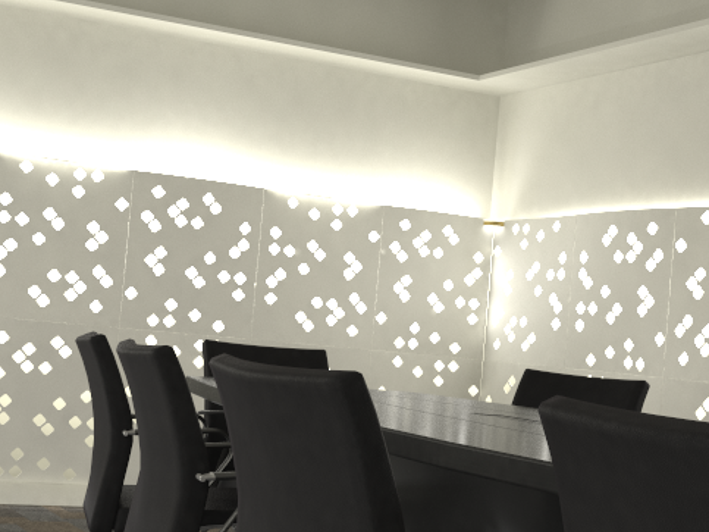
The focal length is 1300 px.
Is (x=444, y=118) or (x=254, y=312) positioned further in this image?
(x=444, y=118)

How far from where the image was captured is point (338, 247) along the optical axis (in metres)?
5.78

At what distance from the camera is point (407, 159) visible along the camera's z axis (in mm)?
6112

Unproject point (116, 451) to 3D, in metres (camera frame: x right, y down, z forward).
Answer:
(-0.53, 0.42, 2.88)

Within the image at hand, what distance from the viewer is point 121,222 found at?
5.29 meters

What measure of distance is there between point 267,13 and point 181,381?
12.5ft

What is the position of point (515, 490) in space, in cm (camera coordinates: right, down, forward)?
(28, 39, 229)

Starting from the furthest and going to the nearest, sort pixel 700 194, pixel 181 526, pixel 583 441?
pixel 700 194 > pixel 181 526 > pixel 583 441

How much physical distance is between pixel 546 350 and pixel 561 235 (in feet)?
1.64

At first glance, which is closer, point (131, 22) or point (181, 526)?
point (181, 526)

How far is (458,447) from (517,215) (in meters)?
4.29

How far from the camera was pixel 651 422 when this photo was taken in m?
1.19

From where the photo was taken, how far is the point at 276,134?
5788 millimetres

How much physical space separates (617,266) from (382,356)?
1.13 m

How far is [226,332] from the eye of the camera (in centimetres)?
552

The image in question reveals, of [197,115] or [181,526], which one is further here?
[197,115]

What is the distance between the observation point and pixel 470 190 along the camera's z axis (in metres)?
6.28

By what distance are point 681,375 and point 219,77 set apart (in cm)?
228

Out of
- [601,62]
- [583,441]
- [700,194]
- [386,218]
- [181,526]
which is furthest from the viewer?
[386,218]

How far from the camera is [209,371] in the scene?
3.84 metres

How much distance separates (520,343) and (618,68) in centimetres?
126

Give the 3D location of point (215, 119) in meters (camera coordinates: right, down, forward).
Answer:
(-0.61, -0.64, 5.64)

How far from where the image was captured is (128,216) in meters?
5.30
